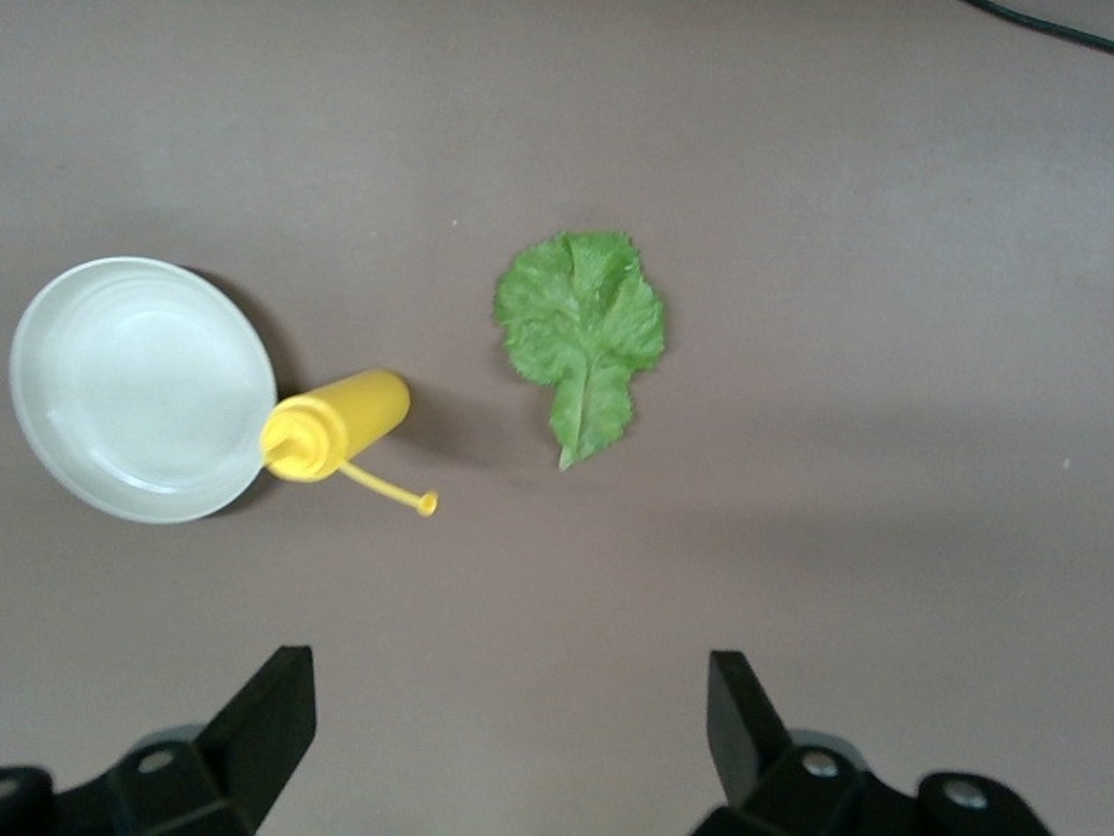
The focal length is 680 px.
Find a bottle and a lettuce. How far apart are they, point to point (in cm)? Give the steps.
Bottle: pixel (340, 424), depth ≈ 37.8 cm
Lettuce: pixel (583, 331), depth ≈ 47.6 cm
Difference across the image ≈ 15.4 cm
Depth difference = 47.6 - 37.8 = 9.8 cm
Distance = √(difference across the image² + depth difference²) = √(15.4² + 9.8²) = 18.3 cm
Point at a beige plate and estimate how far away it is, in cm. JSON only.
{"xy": [136, 389], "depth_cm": 51.3}
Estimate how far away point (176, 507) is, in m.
0.518
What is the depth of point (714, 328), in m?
0.488
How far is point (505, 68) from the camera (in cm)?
45.6
